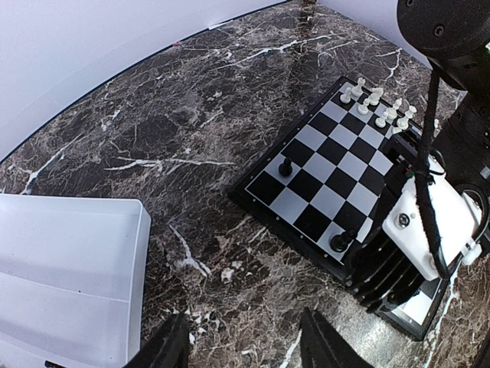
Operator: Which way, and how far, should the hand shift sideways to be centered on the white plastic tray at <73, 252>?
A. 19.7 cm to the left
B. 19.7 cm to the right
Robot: A. 19.7 cm to the left
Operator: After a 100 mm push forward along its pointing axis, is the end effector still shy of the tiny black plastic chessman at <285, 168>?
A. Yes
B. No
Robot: A. Yes
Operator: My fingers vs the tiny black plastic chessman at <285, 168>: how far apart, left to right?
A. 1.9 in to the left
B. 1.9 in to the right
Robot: B. 1.9 in to the right
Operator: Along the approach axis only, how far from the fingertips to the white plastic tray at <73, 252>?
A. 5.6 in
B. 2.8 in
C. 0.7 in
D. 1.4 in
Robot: A. 5.6 in
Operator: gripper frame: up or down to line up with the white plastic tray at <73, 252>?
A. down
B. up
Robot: A. down
